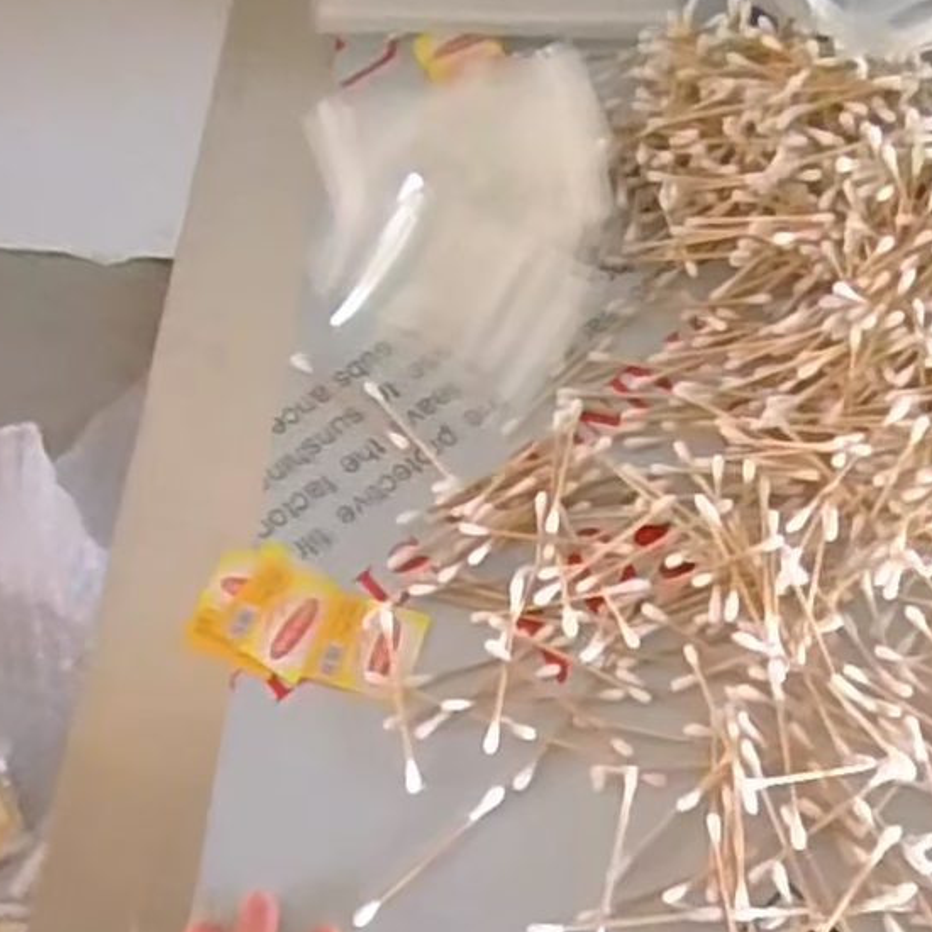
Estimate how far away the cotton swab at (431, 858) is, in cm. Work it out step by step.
Opposite edges: (350, 926), (505, 787)
Physical size ≈ 7.8 cm
Size in the image = √((505 - 350)² + (926 - 787)²) = 208 px
Focal length ≈ 1160 px
Depth = focal length × physical size / size in the image = 1160 × 7.8 / 208 = 43.5 cm
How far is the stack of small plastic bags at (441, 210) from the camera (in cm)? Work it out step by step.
Opposite edges: (510, 55), (510, 417)
Physical size ≈ 17.3 cm
Size in the image = 417 - 55 = 362 px
Depth = focal length × physical size / size in the image = 1160 × 17.3 / 362 = 55.4 cm
